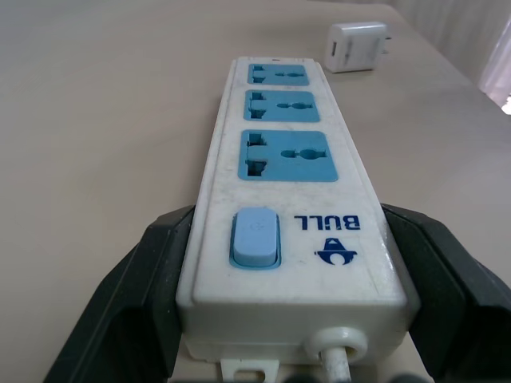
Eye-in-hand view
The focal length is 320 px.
In a y-up frame laid over the photo, is the y component of the offset vector from the white charger toward the power strip positive or negative? Answer in JSON.
Answer: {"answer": "negative"}
Ranking the objects by how close they appear to the image's bottom edge, closest first, does the white charger rank above the power strip? Answer in JSON.
Answer: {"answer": "no"}
